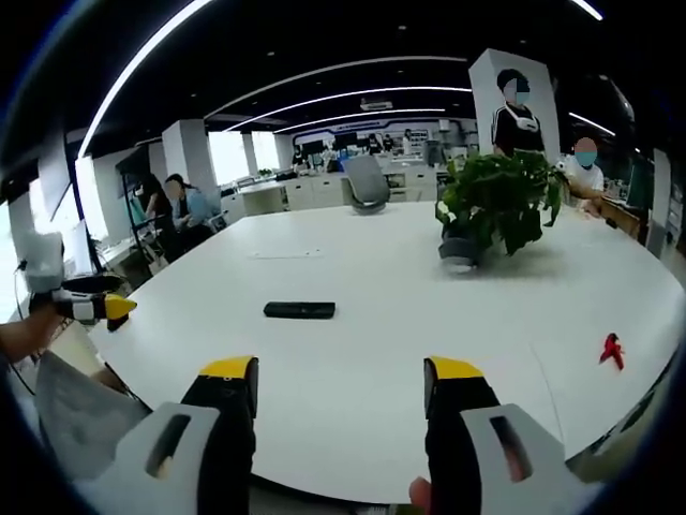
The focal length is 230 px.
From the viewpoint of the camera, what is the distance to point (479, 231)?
0.448 metres

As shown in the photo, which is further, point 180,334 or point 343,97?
point 343,97

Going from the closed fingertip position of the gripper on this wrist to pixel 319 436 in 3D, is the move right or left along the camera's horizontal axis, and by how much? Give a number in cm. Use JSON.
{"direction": "left", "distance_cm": 3.7}

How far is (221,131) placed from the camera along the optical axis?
4105 millimetres

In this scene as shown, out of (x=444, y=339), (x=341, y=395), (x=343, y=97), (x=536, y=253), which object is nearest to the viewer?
(x=341, y=395)

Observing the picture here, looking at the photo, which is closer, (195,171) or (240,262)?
(240,262)

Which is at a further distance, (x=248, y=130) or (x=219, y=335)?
(x=248, y=130)

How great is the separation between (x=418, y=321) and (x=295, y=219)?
0.867m

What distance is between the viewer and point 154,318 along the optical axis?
1.512 ft

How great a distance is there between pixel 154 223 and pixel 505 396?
271.9 centimetres

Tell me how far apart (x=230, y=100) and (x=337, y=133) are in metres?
2.554

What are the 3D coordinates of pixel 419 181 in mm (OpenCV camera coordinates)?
(870, -848, 2327)

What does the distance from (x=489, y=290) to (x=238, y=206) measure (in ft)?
11.476

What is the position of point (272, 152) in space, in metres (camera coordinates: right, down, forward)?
(-1.732, -2.646, 5.104)

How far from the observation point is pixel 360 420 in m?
0.227

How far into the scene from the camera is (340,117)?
15.422 ft

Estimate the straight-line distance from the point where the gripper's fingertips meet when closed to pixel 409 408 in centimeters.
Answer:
18.4

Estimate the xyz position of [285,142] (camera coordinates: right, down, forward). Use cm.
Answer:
(-141.2, -292.4, 508.7)

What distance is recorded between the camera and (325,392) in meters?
0.273

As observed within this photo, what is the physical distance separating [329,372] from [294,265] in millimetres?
383

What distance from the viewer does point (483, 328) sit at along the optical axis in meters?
0.319

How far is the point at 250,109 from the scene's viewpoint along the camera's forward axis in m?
3.869

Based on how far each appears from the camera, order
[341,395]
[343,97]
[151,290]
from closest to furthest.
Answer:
[341,395] < [151,290] < [343,97]

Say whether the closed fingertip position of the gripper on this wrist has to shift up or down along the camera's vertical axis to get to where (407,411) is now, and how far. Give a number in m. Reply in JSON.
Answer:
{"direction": "down", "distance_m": 0.136}

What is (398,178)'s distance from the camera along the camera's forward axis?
2.386 metres

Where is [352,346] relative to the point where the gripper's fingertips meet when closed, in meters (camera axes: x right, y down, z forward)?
(0.006, 0.087, 0.219)

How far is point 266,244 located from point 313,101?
444.4cm
